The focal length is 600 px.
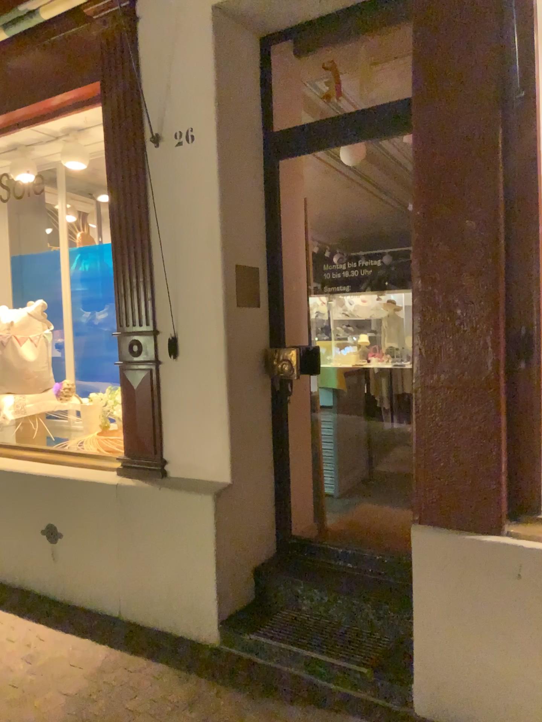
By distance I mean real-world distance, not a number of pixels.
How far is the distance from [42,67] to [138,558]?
8.93 ft

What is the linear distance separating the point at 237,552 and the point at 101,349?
84.4 inches

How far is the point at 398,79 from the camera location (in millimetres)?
3633

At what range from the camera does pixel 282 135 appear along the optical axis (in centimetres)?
300

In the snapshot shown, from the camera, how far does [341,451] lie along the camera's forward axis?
15.5ft

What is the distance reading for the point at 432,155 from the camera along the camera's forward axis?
2.15 metres

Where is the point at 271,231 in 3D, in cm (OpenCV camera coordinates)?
(1, -62, 308)

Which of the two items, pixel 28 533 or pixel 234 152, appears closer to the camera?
pixel 234 152

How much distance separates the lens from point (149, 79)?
9.68 ft

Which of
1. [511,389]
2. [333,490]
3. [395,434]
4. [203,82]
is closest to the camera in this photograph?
[511,389]

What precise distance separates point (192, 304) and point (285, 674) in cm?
166

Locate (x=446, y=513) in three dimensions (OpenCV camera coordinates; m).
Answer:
(0.62, 0.57, 2.13)

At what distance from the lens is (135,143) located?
3018mm

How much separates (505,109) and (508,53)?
183mm

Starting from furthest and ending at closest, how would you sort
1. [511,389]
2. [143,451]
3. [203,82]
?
[143,451] > [203,82] > [511,389]

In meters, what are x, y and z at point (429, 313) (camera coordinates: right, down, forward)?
(0.57, -0.14, 2.16)

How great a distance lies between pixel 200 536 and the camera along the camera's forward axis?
276 centimetres

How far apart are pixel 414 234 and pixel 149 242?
141cm

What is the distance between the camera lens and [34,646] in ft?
9.09

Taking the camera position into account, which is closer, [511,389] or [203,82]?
[511,389]

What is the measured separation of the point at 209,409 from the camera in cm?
289

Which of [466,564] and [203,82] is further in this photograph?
[203,82]

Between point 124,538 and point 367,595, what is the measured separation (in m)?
1.22
